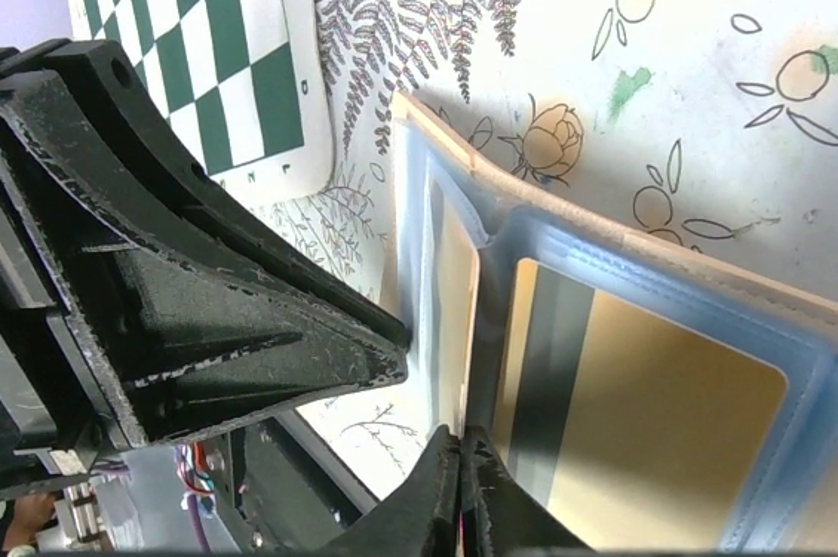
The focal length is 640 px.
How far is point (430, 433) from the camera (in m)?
0.200
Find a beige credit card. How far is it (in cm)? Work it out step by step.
Position in the image: (637, 408)
Endpoints: (501, 376), (743, 482)
Size in the image = √((743 - 501)² + (482 - 376)²) = 264 px
True size ≈ 5.8 cm
Depth = focal length × true size / size in the image = 640 × 5.8 / 264 = 14.1 cm
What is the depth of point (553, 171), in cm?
15.3
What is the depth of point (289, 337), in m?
0.182
